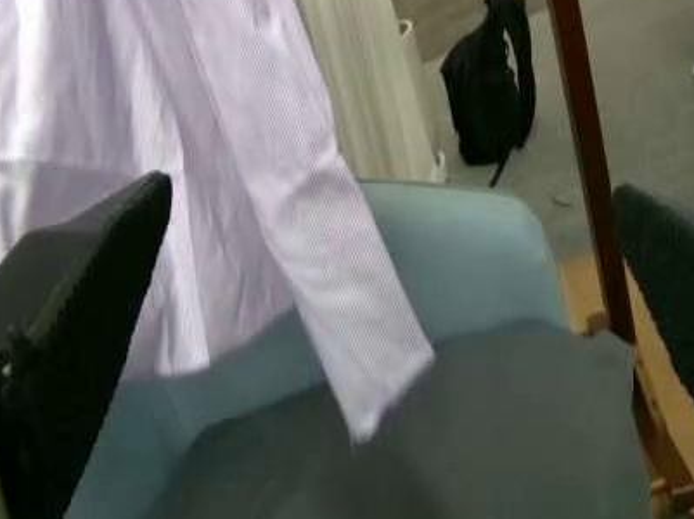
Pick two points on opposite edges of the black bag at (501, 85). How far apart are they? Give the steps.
Physical span ~ 29.3 cm
Edge pixels: (447, 91), (533, 83)
Span in the image = sqrt((533 - 447)**2 + (91 - 83)**2) = 86 px
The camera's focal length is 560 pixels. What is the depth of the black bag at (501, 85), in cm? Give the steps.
Distance from the camera = focal length * physical span / span in the image = 560 * 29.3 / 86 = 190.8 cm
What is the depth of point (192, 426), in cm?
85.1
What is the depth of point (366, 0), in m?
1.179
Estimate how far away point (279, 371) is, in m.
0.784
